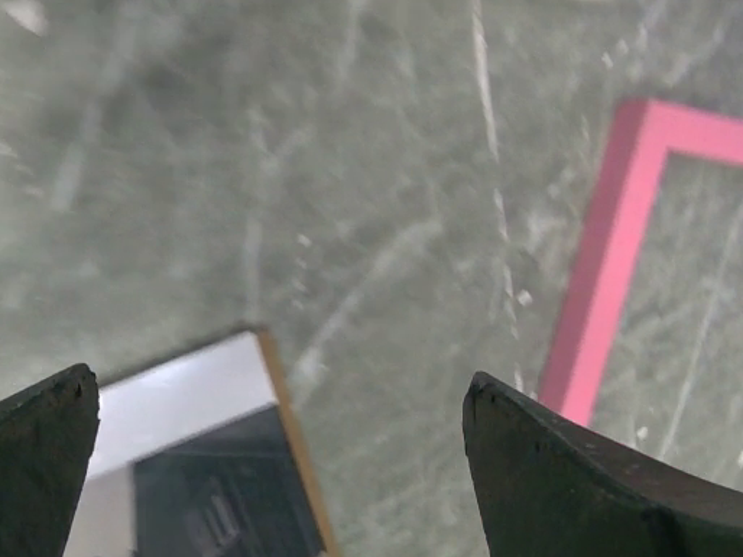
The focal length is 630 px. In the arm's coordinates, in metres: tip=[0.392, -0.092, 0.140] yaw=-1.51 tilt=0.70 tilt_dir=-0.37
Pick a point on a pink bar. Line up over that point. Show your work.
Pink bar: at (656, 129)
Spot straight below the gripper: (192, 275)
Gap right in the picture ≈ 0.221 m
Gap up in the picture ≈ 0.064 m
Picture right, in the arm's axes = (cos(yaw), sin(yaw)) = (cos(-1.51), sin(-1.51)) = (0.061, -0.998)
Picture up, in the arm's axes = (-sin(yaw), cos(yaw)) = (0.998, 0.061)
Move = gap right × picture right + gap up × picture up = 0.221 × (0.061, -0.998) + 0.064 × (0.998, 0.061) = (0.077, -0.217) m
New position = tip + move = (0.392, -0.092) + (0.077, -0.217) = (0.469, -0.309) m
Distance to move = √(0.077² + (-0.217)²) = 0.230 m
Lined up to begin with (within 0.02 m)? 0.230 ≥ 0.02, so no
